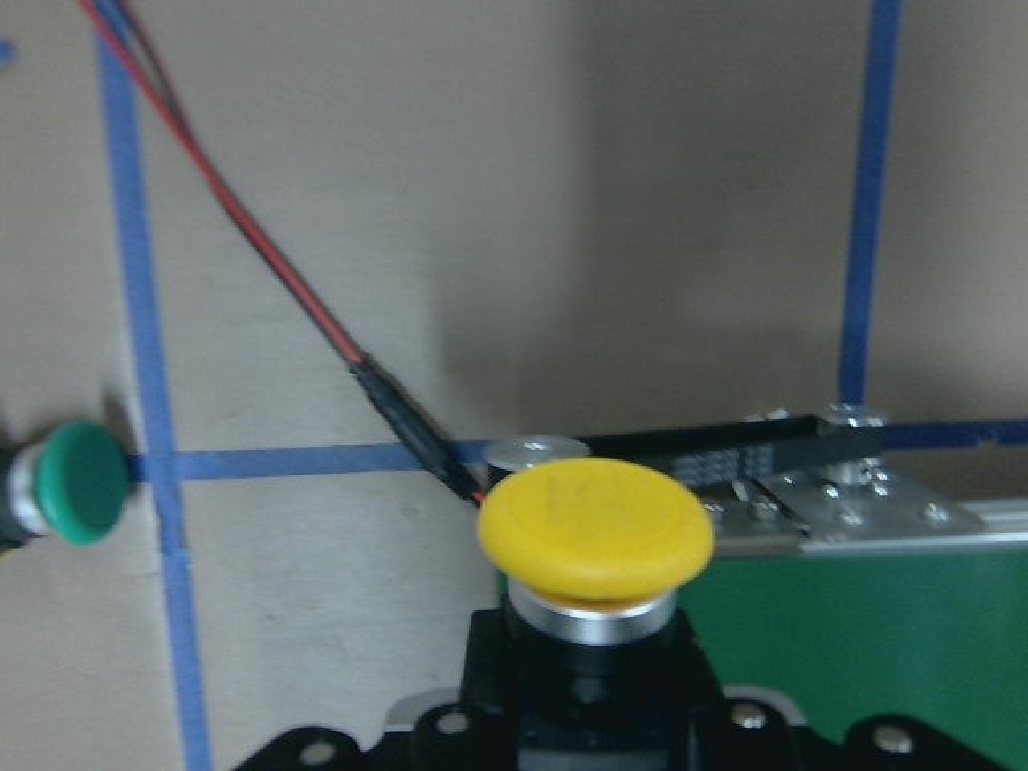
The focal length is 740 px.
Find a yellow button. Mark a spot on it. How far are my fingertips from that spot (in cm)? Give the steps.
Where the fingertips would meet: at (576, 655), depth ≈ 16.0 cm
Yellow button: at (595, 530), depth ≈ 13.4 cm
Forward = object depth - fingertip depth = 13.4 - 16.0 = -2.6 cm
Right of the fingertips ≈ 0.1 cm
Down from the fingertips ≈ -3.2 cm
Distance = √(forward² + right² + down²) = √((-2.6)² + 0.1² + (-3.2)²) = 4.1 cm
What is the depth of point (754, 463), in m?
0.210
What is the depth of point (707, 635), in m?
0.200
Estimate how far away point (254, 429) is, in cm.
25.2
